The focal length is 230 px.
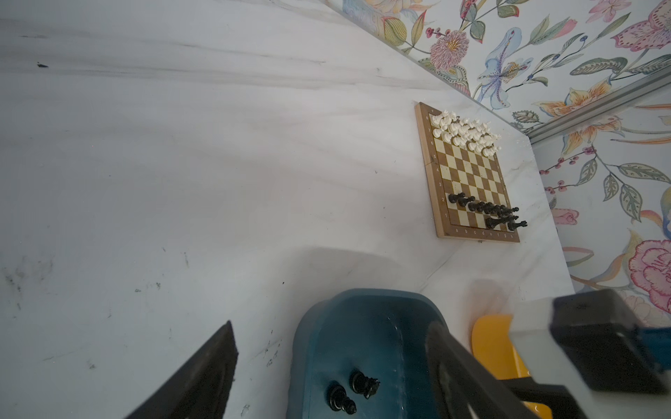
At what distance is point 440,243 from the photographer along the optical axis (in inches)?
14.98

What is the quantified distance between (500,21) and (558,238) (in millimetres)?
520

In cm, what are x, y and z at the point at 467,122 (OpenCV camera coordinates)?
(25.9, -14.6, 45.3)

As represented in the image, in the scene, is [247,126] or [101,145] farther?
[247,126]

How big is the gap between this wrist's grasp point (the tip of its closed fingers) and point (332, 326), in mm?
173

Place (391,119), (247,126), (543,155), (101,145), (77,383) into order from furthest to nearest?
(543,155) → (391,119) → (247,126) → (101,145) → (77,383)

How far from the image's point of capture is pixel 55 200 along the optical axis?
0.177m

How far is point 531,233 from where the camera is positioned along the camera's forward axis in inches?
21.69

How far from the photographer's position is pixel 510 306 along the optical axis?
1.403 feet

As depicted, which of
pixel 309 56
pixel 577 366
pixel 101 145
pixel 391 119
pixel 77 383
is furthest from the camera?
pixel 391 119

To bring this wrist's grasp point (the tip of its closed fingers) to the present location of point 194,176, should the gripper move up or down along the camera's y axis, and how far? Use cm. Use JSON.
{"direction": "up", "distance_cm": 7.6}

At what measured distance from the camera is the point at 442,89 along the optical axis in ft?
1.750

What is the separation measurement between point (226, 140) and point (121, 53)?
0.119 meters

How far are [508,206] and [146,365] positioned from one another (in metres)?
0.613

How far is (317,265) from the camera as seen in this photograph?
10.47 inches

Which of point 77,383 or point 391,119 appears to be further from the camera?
point 391,119

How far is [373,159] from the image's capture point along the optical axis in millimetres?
359

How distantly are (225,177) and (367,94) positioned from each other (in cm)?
27.1

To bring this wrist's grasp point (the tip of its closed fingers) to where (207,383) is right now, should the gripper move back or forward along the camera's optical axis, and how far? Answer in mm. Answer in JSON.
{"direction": "back", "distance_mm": 20}

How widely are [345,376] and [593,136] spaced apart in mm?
901

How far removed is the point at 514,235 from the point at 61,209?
0.649 m

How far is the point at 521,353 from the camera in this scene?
0.403 ft

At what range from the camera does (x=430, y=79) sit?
52.0cm

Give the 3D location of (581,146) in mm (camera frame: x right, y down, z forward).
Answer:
(720, -154, 679)

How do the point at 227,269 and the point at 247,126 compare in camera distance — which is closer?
the point at 227,269

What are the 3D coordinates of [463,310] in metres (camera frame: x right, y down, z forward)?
(0.201, 0.155, 0.363)

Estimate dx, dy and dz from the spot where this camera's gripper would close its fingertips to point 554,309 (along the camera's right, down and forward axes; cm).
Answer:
(11.5, 0.0, 2.7)
